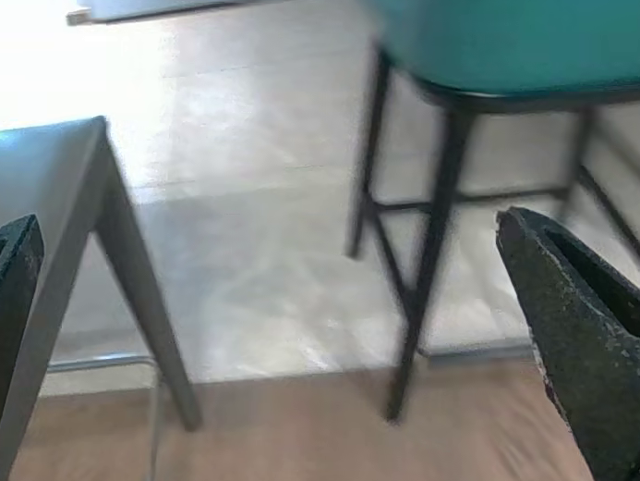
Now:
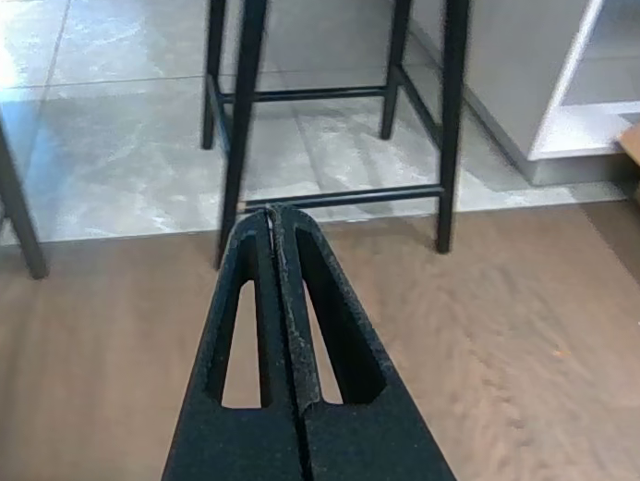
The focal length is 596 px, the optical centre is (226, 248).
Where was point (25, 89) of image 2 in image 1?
[152, 188]
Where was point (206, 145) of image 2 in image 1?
[354, 254]
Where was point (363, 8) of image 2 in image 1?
hidden
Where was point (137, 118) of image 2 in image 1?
[273, 220]
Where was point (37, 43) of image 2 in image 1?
[158, 130]
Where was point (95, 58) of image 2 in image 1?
[220, 146]
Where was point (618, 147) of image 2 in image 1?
out of view
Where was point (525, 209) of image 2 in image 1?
out of view
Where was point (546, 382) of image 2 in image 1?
out of view
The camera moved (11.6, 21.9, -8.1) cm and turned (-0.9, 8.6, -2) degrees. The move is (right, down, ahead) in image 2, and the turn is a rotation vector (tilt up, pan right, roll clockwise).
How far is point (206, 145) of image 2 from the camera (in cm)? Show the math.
Same point in image 1: (354, 254)
Lens distortion: small
Corrected for the turn = (354, 254) rotated by (0.9, -8.6, 2) degrees = (263, 247)
Parallax in y = 247 - 145 = 102 px
Pixels from centre = 247 - 248 = -1 px
Depth = (focal length * move down - pixels from centre * move ahead) / parallax = (596 * 21.9 - (-1) * (-8.1)) / 102 = (13052.4 - 8.1) / 102 = 13044.3 / 102 = 127.9 cm
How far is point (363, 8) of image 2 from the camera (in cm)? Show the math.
Same point in image 1: hidden, so can't triangulate
Depth ~ 181.1 cm
